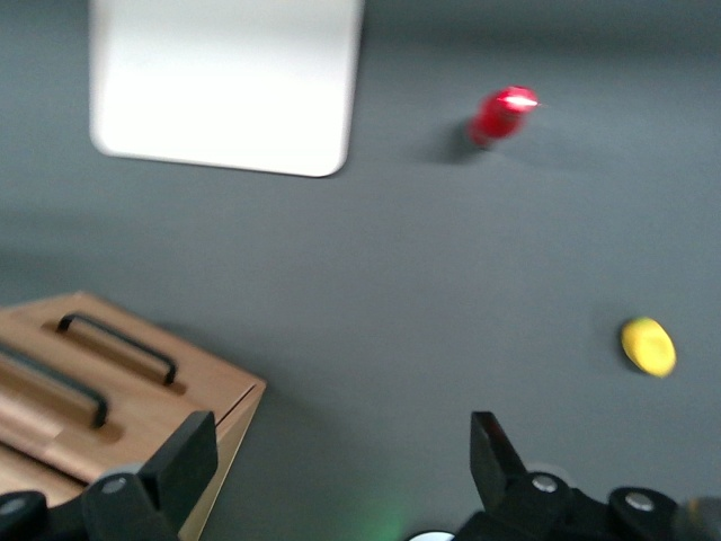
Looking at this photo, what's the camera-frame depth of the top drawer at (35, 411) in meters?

0.375 m

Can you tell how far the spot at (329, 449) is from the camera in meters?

0.689 m

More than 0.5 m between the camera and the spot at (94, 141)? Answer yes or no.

yes

